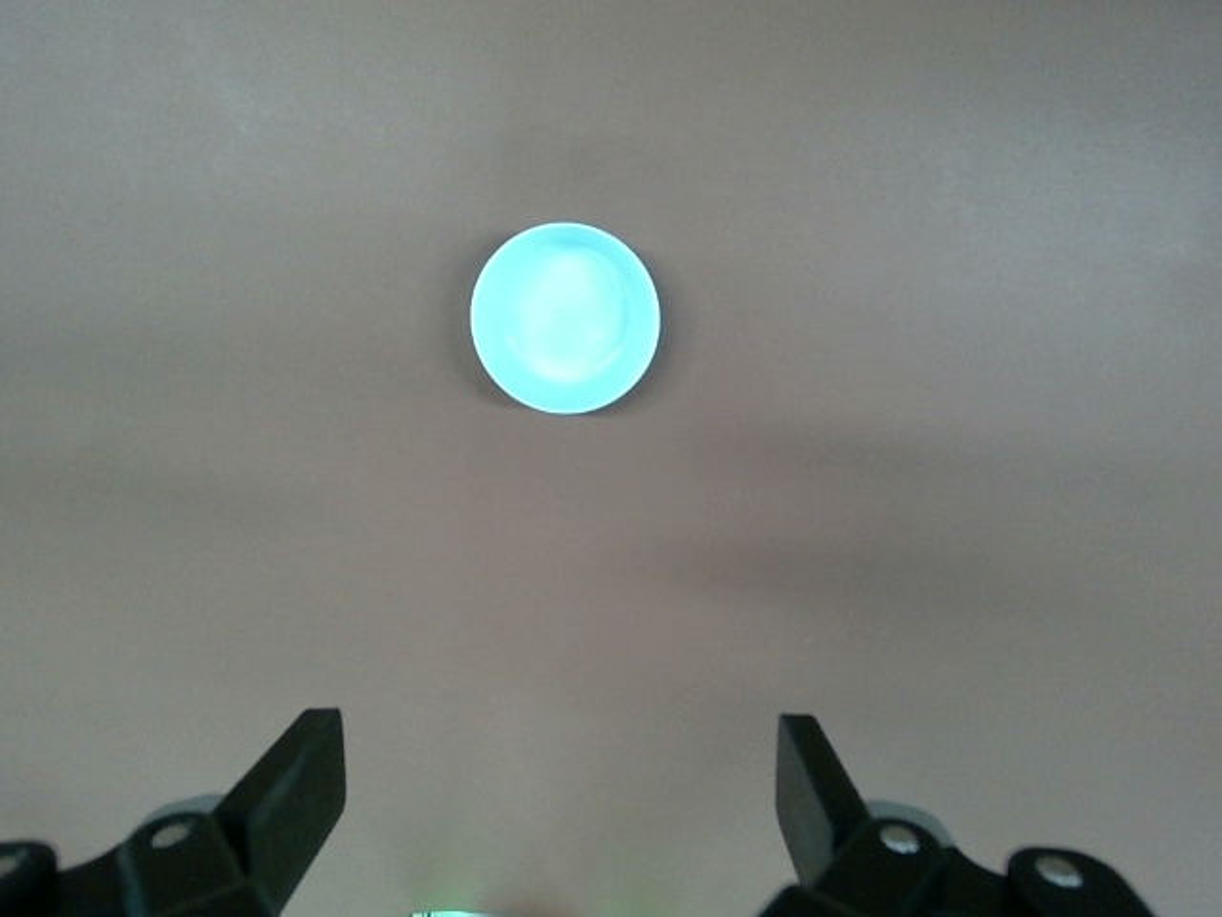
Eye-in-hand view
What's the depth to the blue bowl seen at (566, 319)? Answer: 50.8 cm
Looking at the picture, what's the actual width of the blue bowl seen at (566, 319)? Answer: 12.0 cm
